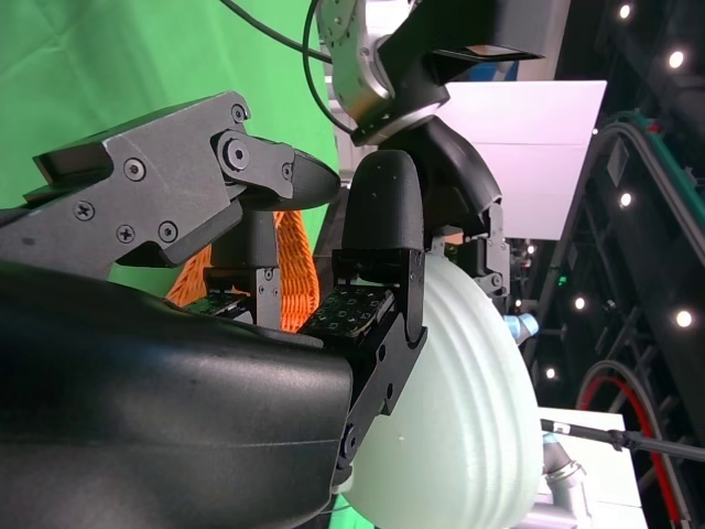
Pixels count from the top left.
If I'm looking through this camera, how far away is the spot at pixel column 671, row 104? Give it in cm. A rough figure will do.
388 cm, roughly.
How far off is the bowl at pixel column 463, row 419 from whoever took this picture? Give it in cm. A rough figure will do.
Depth: 22 cm.
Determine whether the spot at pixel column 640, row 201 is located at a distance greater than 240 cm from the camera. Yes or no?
Yes
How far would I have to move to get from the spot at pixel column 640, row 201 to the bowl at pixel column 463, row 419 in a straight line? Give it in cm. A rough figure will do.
Close to 506 cm.
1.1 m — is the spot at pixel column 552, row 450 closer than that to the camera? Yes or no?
No
